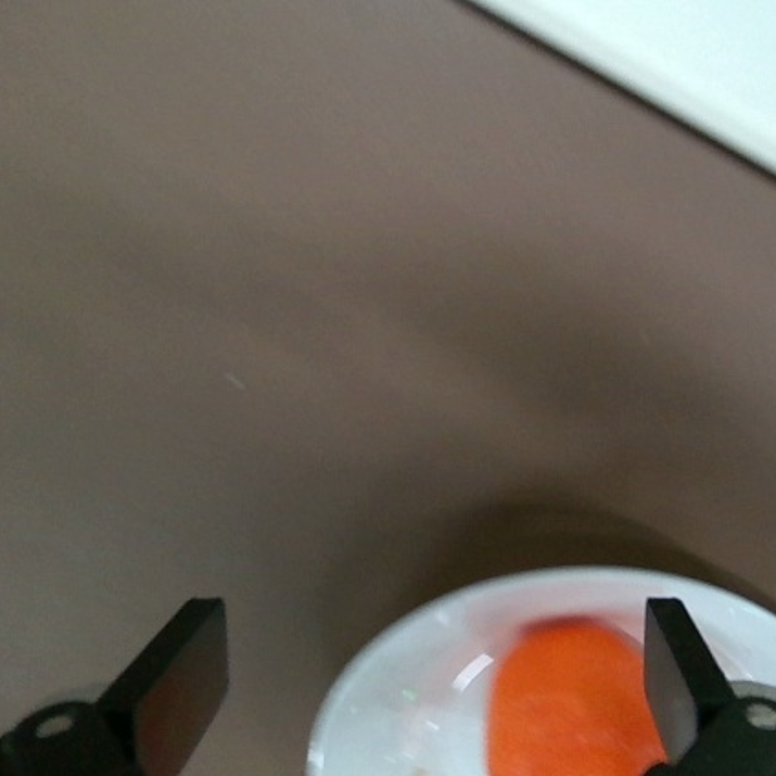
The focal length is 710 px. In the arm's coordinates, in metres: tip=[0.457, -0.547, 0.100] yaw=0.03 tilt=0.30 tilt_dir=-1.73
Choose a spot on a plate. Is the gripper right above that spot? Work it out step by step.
Plate: pixel (405, 711)
Going straight down, the gripper lands at: (468, 404)
Gap right in the picture ≈ -0.027 m
Gap up in the picture ≈ -0.118 m
Picture right, in the arm's axes = (cos(yaw), sin(yaw)) = (cos(0.03), sin(0.03)) = (1.000, 0.030)
Picture up, in the arm's axes = (-sin(yaw), cos(yaw)) = (-0.030, 1.000)
Move = gap right · picture right + gap up · picture up = -0.027 · (1.000, 0.030) + (-0.118) · (-0.030, 1.000) = (-0.023, -0.119) m
New position = tip + move = (0.457, -0.547) + (-0.023, -0.119) = (0.434, -0.666) m
Distance to move = √((-0.023)² + (-0.119)²) = 0.121 m
Lined up (within 0.02 m)? 0.121 ≥ 0.02, so no
